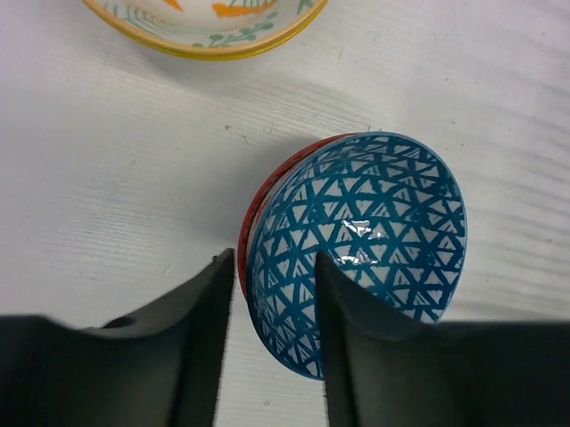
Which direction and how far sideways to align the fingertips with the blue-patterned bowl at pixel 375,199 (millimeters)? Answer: Right by 55 millimeters
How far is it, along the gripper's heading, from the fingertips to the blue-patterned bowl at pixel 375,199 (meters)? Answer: About 0.054 meters
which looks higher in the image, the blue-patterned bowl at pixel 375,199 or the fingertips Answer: The blue-patterned bowl at pixel 375,199
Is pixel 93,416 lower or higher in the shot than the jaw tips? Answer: Lower
